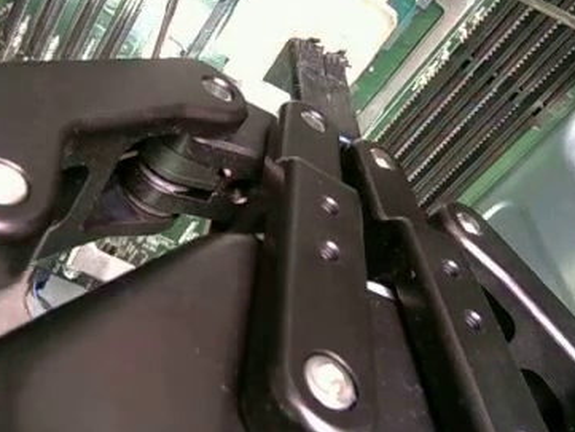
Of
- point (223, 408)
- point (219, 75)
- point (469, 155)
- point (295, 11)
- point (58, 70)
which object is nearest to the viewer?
point (223, 408)

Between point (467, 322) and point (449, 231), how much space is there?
3.5 cm

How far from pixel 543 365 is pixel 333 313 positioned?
0.169ft

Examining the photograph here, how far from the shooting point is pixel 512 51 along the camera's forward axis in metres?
0.194

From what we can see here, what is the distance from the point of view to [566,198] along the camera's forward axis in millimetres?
201

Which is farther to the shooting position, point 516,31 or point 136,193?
point 516,31

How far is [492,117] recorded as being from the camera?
21.0cm

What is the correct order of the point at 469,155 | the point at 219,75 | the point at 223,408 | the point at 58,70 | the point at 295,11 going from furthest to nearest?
the point at 469,155
the point at 295,11
the point at 219,75
the point at 58,70
the point at 223,408

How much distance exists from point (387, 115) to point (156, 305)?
0.496 ft

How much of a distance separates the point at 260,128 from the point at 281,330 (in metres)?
0.069

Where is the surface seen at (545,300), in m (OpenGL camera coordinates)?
(0.048, -0.016, -0.119)

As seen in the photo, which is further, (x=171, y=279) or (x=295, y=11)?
(x=295, y=11)

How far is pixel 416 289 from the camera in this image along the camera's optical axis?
0.098 m

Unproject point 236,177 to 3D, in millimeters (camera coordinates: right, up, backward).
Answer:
(-10, 7, -123)

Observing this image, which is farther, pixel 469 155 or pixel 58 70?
pixel 469 155

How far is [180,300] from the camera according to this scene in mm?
76

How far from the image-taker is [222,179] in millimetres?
121

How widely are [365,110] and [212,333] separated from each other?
0.147 meters

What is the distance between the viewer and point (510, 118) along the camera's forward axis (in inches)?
8.35

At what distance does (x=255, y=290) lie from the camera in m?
0.084

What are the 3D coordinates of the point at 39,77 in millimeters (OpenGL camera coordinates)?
(-37, 21, -92)

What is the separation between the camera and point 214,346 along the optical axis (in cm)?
7.3
